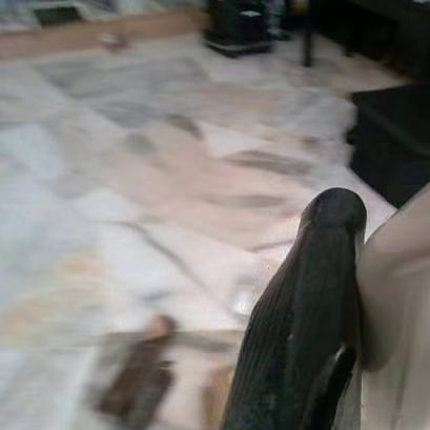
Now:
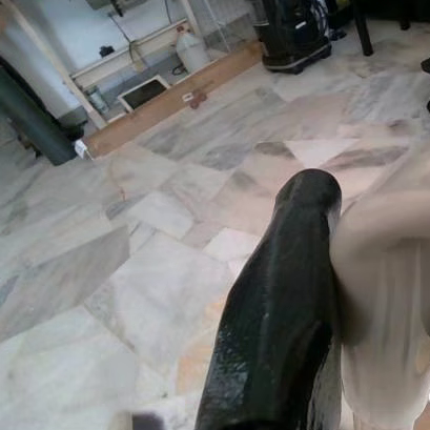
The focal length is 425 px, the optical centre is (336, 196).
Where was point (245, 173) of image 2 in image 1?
[146, 139]
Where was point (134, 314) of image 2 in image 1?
out of view
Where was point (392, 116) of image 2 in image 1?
[309, 131]
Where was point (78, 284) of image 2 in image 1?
out of view
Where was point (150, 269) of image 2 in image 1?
[0, 206]
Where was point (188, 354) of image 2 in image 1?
[15, 309]
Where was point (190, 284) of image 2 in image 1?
[44, 234]
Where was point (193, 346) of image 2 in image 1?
[24, 301]
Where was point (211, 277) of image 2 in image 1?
[72, 233]
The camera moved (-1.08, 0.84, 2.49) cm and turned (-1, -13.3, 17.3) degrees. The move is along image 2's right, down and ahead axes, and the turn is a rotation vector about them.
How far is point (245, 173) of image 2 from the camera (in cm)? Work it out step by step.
In image 1: (146, 139)
Lens distortion: small
With the camera's turn undone = (146, 139) rotated by (1, 13.3, -17.3) degrees = (245, 177)
Shift in y = 177 - 173 = 4 px, too small to triangulate
Depth ≈ 142.0 cm
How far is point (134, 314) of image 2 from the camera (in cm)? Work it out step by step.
In image 1: out of view, so can't triangulate
Depth ≈ 108.8 cm
